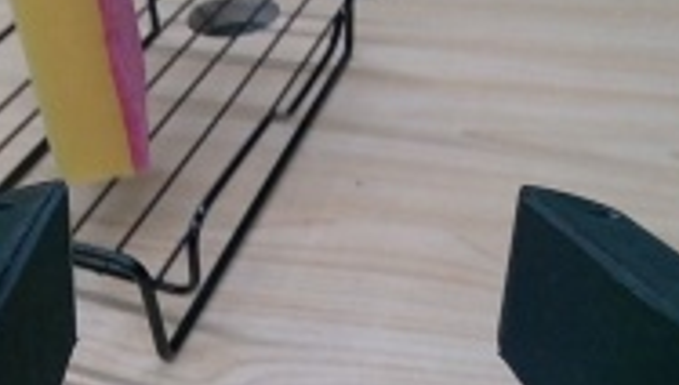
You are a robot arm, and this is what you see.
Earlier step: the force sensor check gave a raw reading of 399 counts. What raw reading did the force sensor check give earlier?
The force sensor check gave a raw reading of 399 counts.
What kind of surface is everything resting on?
Everything is on a light surface with a wood-grain pattern.
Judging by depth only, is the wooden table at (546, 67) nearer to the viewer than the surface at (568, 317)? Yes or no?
no
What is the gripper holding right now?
Nothing, it's open and empty.
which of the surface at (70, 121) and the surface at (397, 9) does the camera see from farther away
surface at (397, 9)
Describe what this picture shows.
Two dark gripper fingers reach over a pale wood-grain surface, beside a black wire rack with a yellow and pink object on it.
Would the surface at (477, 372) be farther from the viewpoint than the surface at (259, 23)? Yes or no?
no
